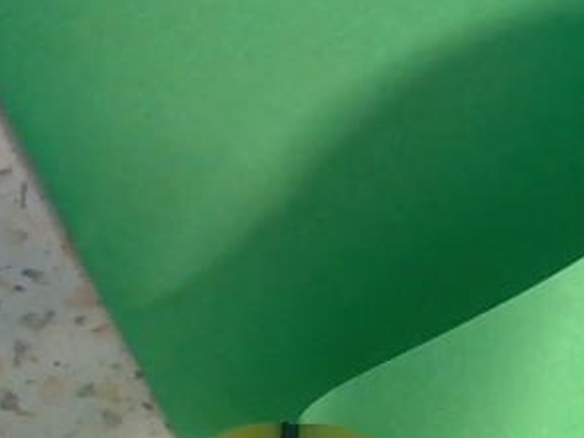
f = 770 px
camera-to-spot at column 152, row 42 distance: 111 mm.
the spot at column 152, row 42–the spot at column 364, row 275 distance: 49 mm.
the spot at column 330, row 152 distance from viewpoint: 122 mm.
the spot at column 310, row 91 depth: 120 mm.
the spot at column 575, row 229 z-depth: 138 mm.
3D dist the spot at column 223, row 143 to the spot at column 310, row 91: 16 mm.
